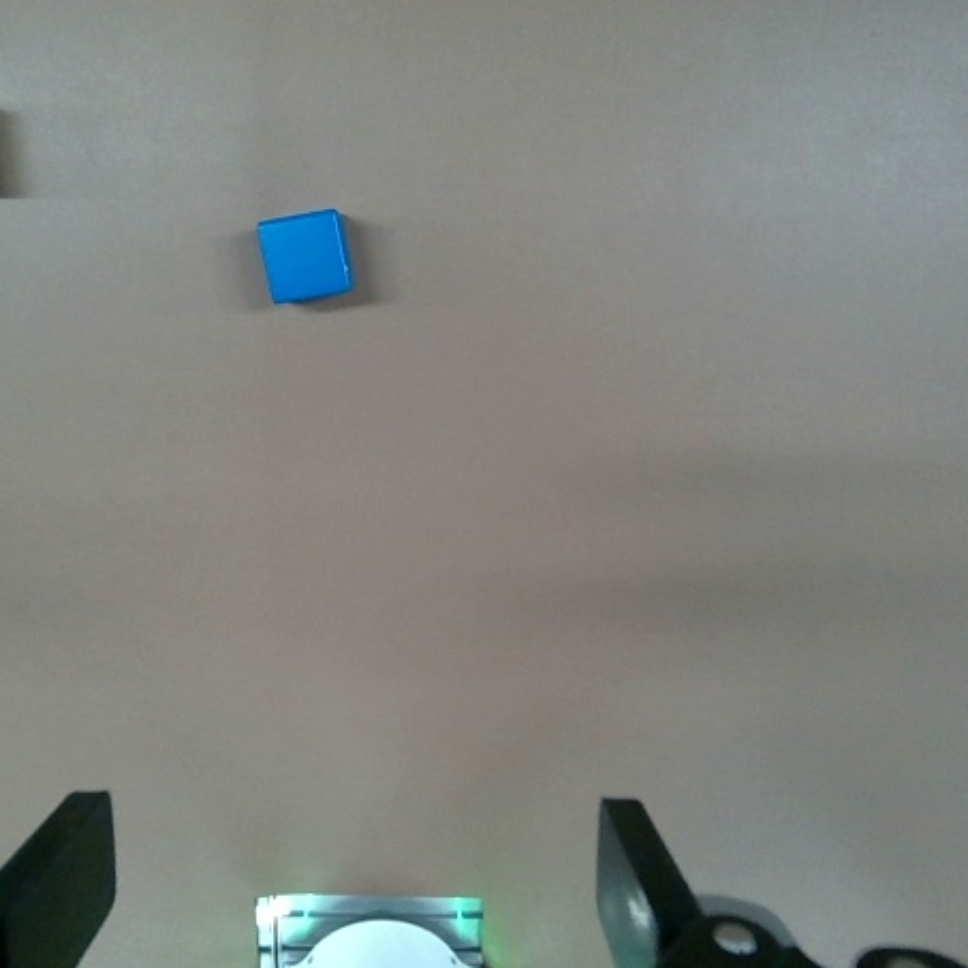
Measured along the approach axis, the fingertips are short of the blue cube at (308,266) by 37 centimetres.
I need to move sideways to line up with the blue cube at (308,266), and the move is 5 centimetres to the left.
To aim directly at the blue cube at (308,266), the end effector must shift, in its own camera frame, up.
